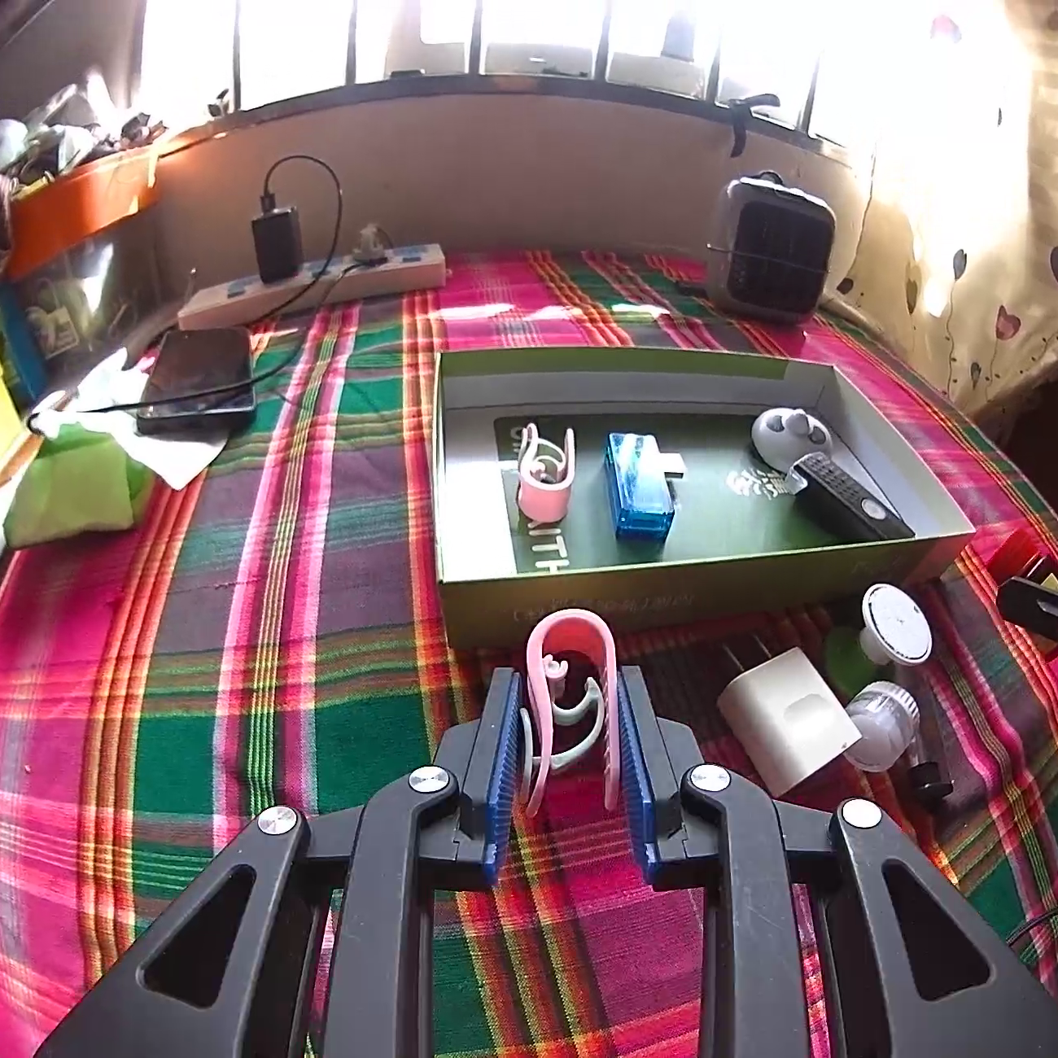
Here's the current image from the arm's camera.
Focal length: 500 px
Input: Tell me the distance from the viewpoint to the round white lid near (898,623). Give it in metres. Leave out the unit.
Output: 0.147
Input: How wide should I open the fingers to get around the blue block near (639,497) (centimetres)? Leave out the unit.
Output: 2.5
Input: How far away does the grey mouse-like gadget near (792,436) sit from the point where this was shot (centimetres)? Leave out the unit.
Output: 23.7
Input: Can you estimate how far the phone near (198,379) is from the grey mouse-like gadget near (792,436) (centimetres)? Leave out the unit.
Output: 34.9
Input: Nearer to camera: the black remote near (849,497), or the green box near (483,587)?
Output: green box
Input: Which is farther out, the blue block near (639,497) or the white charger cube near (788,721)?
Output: blue block
